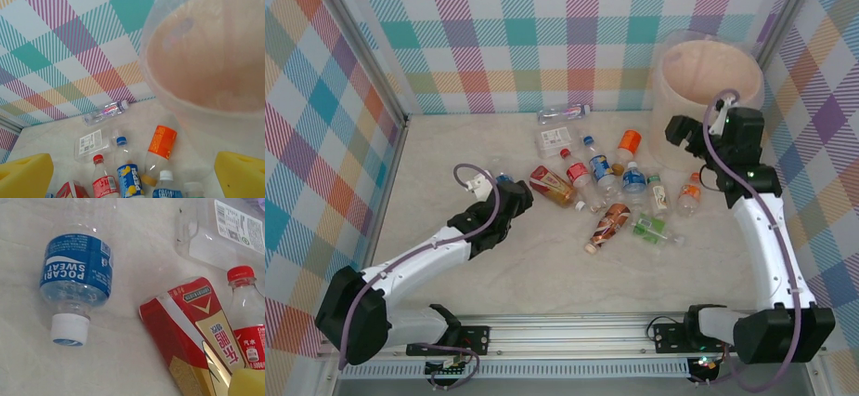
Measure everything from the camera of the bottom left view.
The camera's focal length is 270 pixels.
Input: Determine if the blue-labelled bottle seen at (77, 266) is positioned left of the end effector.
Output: yes
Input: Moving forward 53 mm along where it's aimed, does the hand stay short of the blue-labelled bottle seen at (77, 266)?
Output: yes
